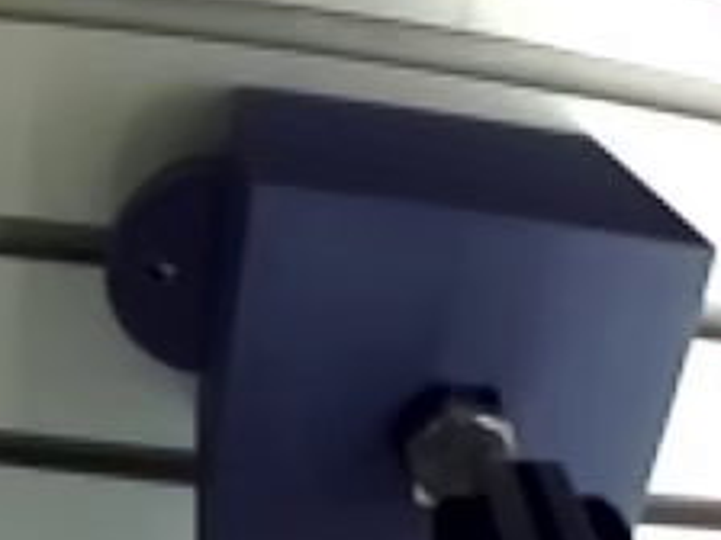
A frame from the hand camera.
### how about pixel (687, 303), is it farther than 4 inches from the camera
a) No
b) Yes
b

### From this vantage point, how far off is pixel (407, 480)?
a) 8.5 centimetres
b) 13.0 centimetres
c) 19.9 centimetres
c

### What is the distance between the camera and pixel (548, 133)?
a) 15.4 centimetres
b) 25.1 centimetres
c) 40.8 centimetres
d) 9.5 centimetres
b

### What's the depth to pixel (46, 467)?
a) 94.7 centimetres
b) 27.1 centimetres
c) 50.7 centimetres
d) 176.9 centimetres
b

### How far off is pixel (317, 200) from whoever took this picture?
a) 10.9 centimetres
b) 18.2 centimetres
b

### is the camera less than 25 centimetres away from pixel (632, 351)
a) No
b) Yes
b

